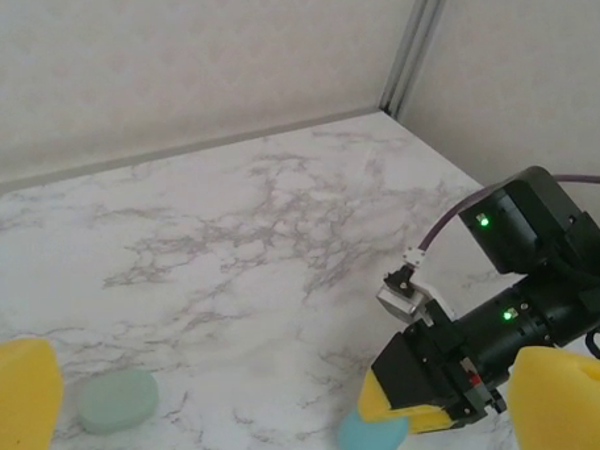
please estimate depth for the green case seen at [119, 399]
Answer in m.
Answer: 0.381
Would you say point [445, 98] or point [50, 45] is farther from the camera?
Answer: point [445, 98]
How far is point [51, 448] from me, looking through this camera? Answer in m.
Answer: 0.367
